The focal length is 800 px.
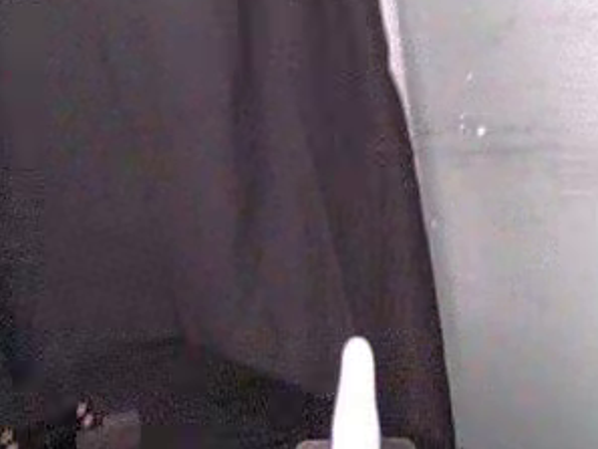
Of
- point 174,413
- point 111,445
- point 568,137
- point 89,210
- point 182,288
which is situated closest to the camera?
point 111,445

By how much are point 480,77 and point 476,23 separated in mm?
58

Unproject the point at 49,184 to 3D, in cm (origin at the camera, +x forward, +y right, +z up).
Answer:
(82.3, -25.9, 4.3)

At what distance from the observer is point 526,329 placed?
2.914 ft

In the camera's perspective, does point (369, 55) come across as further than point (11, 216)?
Yes

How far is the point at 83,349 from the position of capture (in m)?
0.877

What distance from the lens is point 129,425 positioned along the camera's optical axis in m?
0.451

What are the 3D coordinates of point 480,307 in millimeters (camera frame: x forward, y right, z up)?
(931, 211, -95)

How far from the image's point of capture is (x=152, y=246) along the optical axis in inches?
35.02

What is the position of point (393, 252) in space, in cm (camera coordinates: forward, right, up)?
(92.7, 11.0, -3.1)

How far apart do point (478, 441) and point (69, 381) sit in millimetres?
496

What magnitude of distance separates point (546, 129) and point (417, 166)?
184 mm

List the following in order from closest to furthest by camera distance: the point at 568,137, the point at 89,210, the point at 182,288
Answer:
1. the point at 568,137
2. the point at 89,210
3. the point at 182,288

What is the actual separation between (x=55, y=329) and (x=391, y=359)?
389 millimetres

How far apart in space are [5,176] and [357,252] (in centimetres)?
40.0

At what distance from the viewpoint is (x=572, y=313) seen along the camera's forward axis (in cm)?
83.5

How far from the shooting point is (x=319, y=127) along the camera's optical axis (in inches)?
35.71

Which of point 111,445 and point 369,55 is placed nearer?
point 111,445

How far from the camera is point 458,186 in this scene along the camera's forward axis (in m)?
0.904

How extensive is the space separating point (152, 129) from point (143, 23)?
4.52 inches

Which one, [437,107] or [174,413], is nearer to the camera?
[174,413]

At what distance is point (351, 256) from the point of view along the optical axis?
944mm

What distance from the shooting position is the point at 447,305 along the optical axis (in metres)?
0.966
